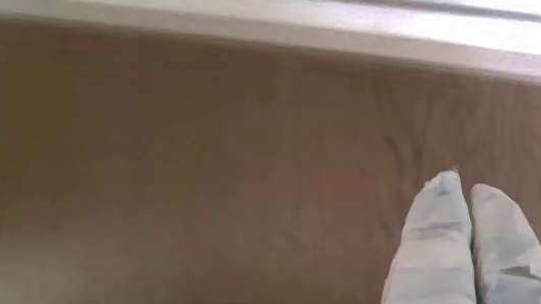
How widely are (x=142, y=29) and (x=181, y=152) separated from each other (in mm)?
103

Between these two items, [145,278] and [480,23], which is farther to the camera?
[145,278]

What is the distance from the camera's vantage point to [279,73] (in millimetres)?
536

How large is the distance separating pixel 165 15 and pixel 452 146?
0.732ft

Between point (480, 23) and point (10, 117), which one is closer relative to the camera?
point (480, 23)

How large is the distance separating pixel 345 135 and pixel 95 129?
8.53 inches

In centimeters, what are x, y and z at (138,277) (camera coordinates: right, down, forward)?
(-10.8, 10.7, 58.3)

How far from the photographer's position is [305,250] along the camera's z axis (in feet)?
1.723

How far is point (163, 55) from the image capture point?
0.576 meters

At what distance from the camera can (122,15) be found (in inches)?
20.65

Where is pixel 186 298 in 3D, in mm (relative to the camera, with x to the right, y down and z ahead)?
(-67, 122, 565)

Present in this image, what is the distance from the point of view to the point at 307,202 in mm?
525

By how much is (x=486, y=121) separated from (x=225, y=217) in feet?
0.726

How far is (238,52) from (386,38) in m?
0.148

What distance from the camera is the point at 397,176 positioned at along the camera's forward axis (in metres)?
0.497

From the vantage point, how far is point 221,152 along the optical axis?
0.555 meters

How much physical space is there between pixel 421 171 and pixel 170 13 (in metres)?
0.208

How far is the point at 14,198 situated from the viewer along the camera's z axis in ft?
2.070

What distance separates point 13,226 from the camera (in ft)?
2.071

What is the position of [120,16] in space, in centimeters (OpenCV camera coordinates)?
(-10.3, -9.5, 52.6)
